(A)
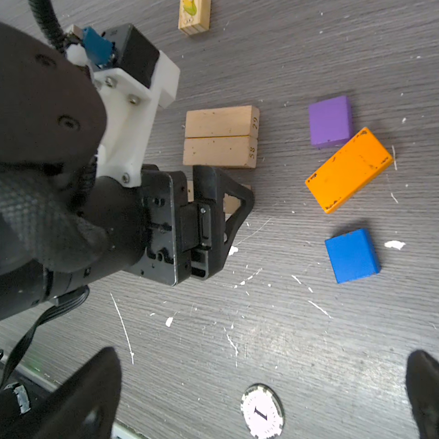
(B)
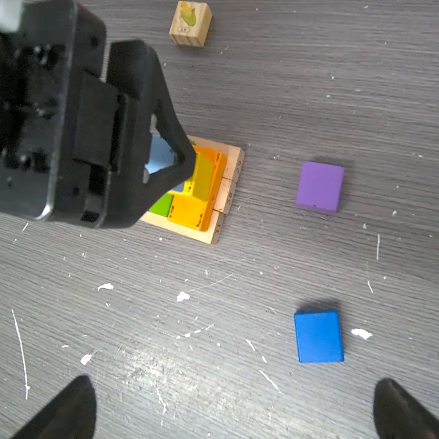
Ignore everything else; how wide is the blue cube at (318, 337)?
About 1.2in.

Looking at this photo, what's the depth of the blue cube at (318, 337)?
About 8.4in.

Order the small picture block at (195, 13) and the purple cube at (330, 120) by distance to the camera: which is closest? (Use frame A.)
The purple cube.

